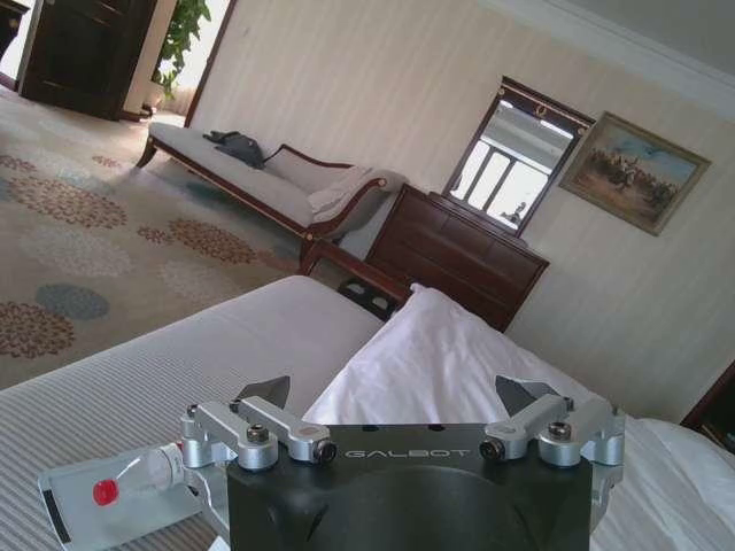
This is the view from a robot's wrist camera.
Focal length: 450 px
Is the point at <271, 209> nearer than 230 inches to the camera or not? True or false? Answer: True
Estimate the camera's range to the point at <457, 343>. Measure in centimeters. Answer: I'd estimate 143.4 centimeters.
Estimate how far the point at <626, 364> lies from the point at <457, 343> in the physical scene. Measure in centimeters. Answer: It's about 274.7 centimeters.
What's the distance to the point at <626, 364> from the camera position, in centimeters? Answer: About 352.4 centimeters from the camera.
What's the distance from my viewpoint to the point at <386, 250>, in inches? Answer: I'd say 133.3 inches.
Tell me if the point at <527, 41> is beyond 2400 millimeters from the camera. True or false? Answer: True
